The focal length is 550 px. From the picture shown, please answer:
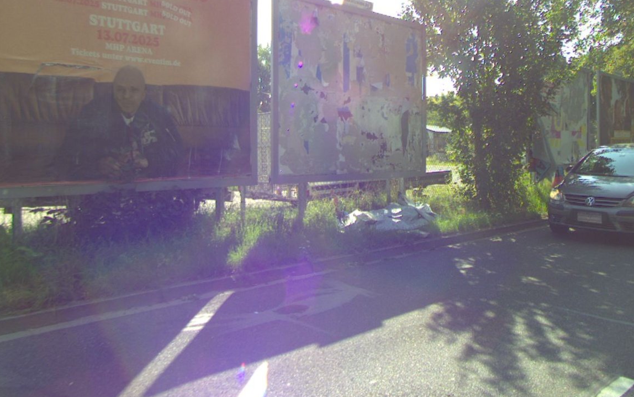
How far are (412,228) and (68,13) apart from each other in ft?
18.1

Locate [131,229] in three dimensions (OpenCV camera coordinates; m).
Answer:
(-2.15, 0.35, 6.29)

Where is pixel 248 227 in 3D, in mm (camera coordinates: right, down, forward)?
(-905, 363, 7181)

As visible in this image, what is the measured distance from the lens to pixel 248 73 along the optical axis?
7396 mm

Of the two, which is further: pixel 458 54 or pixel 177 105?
pixel 458 54

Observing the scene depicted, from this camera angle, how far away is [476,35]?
34.8 ft

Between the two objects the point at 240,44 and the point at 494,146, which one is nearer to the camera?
the point at 240,44

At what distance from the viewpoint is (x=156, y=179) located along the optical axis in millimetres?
6528

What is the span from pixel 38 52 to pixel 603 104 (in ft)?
50.9

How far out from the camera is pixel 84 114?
587 centimetres

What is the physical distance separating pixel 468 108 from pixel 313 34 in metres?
4.98

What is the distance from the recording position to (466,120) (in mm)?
11250

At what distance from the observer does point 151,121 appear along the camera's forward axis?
6355mm

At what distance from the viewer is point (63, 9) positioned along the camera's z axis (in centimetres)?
563

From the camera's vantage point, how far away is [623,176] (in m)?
9.26

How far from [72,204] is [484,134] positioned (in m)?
8.25

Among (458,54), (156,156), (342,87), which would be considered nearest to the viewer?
(156,156)

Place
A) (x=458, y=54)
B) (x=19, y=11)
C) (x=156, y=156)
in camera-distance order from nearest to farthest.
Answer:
(x=19, y=11), (x=156, y=156), (x=458, y=54)

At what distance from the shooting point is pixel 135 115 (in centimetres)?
624

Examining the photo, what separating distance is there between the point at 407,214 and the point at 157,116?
464 centimetres

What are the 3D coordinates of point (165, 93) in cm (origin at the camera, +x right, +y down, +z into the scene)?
(-186, -124, 655)

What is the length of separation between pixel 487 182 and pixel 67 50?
27.5ft

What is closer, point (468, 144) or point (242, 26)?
point (242, 26)
